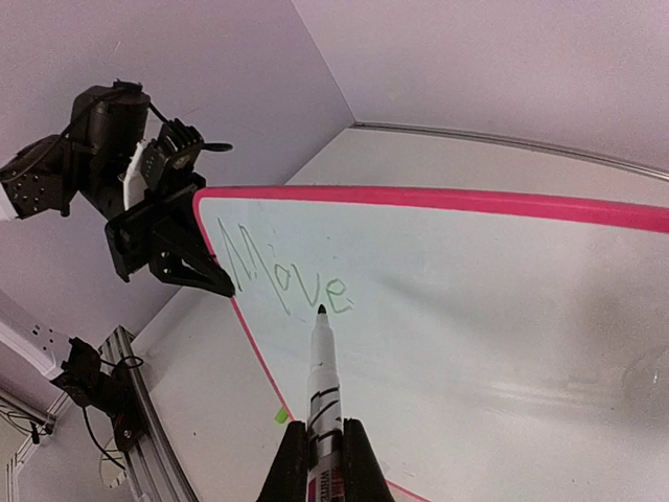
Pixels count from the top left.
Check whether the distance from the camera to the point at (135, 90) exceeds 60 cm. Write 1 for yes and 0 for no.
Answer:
0
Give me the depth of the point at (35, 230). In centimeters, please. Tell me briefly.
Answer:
The range from the camera to the point at (35, 230) is 51.8 cm.
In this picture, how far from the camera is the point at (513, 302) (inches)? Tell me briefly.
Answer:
Looking through the camera, the point at (513, 302) is about 4.7 in away.
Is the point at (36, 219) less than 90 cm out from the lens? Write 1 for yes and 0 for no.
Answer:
1
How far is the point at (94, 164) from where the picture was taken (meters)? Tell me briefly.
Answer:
The camera sees the point at (94, 164) at a depth of 0.266 m.
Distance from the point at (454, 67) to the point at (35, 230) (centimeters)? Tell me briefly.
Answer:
distance from the point at (35, 230) to the point at (454, 67) is roughly 82.1 cm
